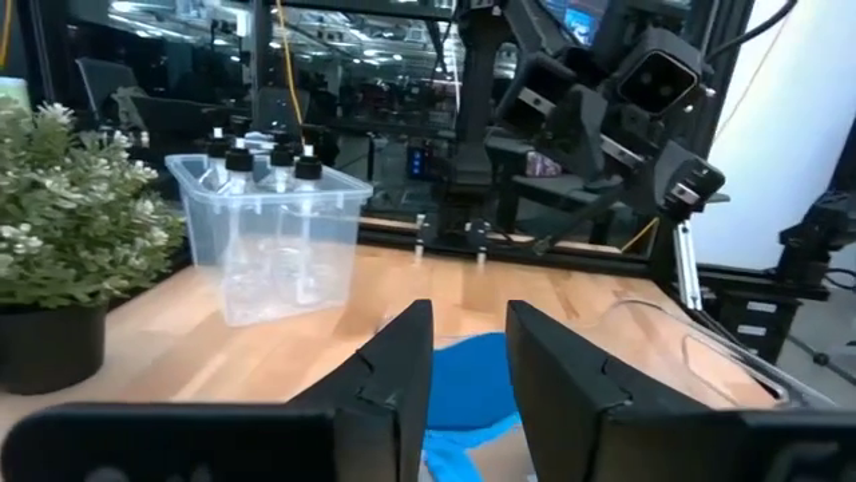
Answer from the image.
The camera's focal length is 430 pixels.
Q1. How much left-right adjustment before the fingers are lined up with the plant @ <90, 229>? Give it in centimetres.
A1. Close to 25.4 cm left.

Q2. Along the gripper's forward direction, how far do the fingertips have left to the plant @ <90, 229>? Give it in centimetres.
A2. 19.3 cm along the approach axis.

Q3. vertical distance from gripper axis to the blue sponge @ <471, 402> (tool frame)? Give it in centimetres.
A3. 9.6 cm down in the wrist view.

Q4. From the camera, how far is the blue sponge @ <471, 402>? Give it in centimetres.
A4. 22.2 cm or so.

